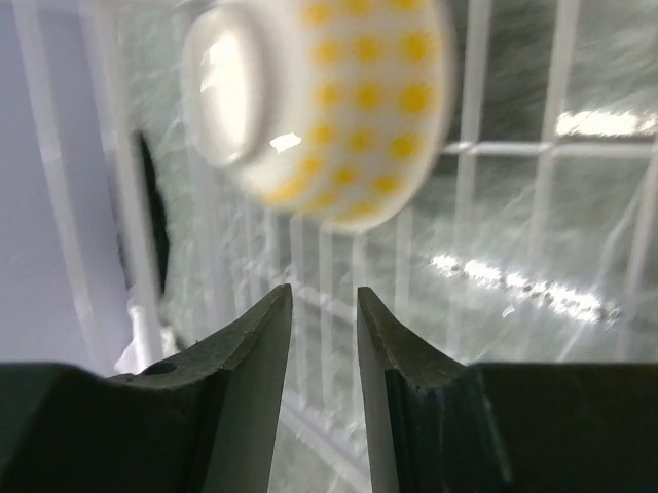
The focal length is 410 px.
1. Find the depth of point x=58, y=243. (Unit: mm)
The distance from the camera to point x=58, y=243 is 684mm.
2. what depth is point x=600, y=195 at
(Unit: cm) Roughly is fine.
Point x=600, y=195 sits 15cm from the camera.
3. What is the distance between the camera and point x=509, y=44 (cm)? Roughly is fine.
The camera sees point x=509, y=44 at a depth of 16cm.
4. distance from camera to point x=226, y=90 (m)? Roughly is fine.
In camera coordinates, point x=226, y=90 has a depth of 0.14m.
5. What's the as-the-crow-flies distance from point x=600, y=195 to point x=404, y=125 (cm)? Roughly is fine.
The 3D distance between point x=600, y=195 and point x=404, y=125 comes to 8cm.
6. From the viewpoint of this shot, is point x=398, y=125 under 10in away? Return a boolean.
True
